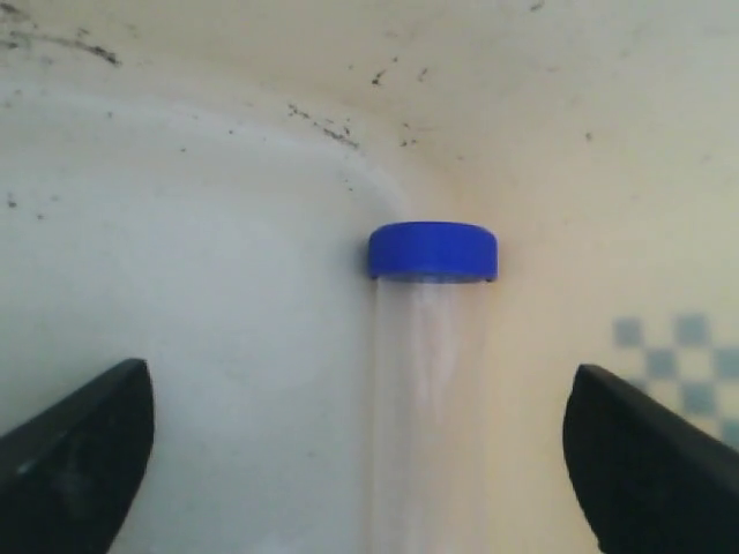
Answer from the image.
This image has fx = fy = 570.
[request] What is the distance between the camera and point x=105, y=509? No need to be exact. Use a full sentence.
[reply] The depth of point x=105, y=509 is 10 centimetres.
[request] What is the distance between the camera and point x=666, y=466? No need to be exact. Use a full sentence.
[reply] The depth of point x=666, y=466 is 9 centimetres.
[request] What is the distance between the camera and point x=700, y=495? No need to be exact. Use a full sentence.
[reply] The depth of point x=700, y=495 is 8 centimetres.
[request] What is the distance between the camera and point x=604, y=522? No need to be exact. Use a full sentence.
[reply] The depth of point x=604, y=522 is 11 centimetres.
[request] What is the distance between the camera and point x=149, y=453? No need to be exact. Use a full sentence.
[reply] The depth of point x=149, y=453 is 12 centimetres.
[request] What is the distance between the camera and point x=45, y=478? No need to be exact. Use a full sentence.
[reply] The depth of point x=45, y=478 is 8 centimetres.
